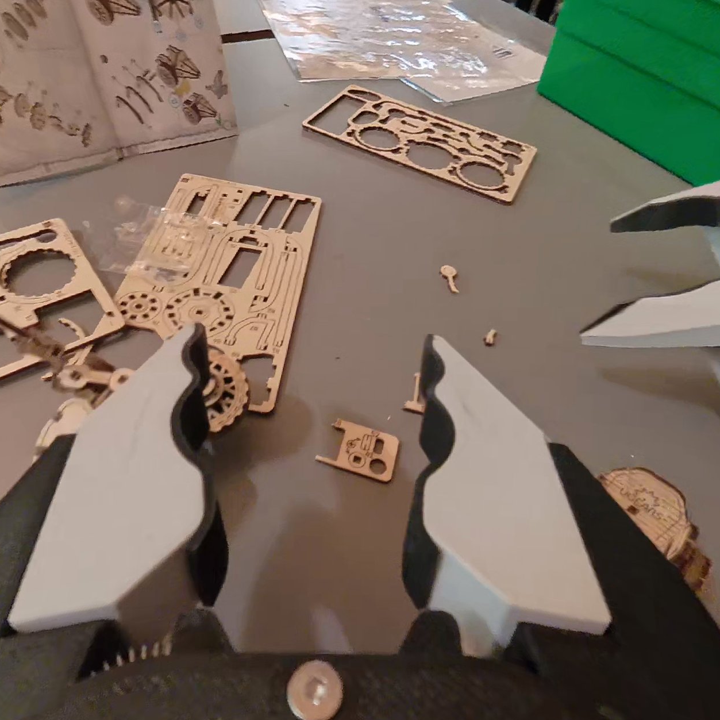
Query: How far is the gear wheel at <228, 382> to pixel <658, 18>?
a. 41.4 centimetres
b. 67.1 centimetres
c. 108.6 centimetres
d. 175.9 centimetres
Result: a.
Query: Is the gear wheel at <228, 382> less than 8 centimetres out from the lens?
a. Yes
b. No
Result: b.
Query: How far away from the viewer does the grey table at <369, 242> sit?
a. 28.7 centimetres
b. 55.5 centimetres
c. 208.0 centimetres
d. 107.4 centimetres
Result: a.
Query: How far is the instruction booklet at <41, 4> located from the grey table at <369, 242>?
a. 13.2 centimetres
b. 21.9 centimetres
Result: b.
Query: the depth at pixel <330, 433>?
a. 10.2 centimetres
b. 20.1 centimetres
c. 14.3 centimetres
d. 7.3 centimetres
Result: b.
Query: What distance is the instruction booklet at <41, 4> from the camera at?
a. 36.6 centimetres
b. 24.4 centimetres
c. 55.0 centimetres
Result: b.
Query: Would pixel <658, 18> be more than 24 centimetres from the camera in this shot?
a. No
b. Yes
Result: b.
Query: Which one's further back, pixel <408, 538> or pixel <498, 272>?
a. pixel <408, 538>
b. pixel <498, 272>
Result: b.
